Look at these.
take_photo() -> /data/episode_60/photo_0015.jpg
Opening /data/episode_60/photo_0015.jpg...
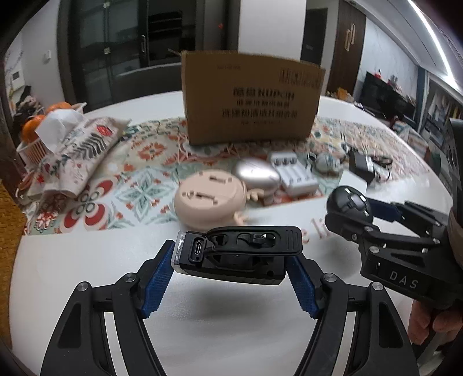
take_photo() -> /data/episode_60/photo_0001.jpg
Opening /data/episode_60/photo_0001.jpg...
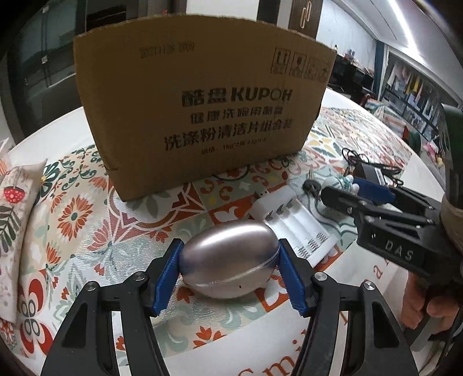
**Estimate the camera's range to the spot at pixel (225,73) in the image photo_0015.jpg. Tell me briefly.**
Roughly 19.1cm.

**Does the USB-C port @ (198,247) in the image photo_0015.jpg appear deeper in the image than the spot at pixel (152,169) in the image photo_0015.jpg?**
No.

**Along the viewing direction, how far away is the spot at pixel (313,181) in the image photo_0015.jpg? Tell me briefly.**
Somewhere near 21.3cm.

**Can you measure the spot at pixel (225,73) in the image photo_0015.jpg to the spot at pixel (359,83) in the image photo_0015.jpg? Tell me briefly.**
341.3cm or so.

